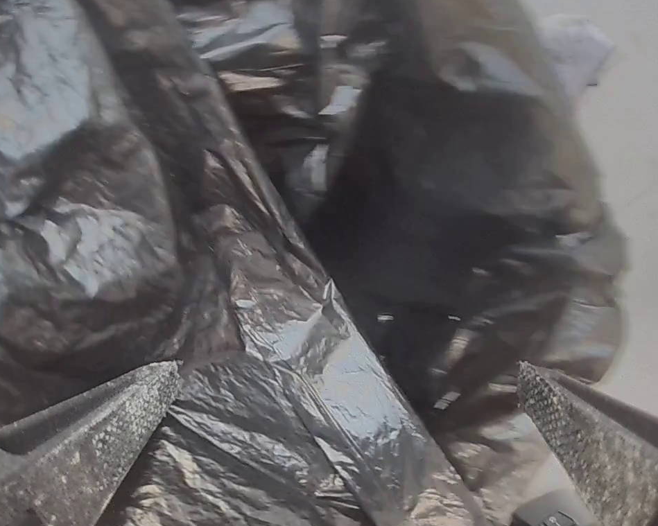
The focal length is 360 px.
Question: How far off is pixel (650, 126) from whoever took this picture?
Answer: 14.7 inches

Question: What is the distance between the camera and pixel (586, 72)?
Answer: 10.3 inches

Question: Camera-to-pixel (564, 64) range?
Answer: 10.7 inches

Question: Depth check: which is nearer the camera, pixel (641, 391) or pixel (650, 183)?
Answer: pixel (650, 183)

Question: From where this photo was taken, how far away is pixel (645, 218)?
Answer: 15.8 inches

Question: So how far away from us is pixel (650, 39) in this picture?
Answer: 13.4 inches

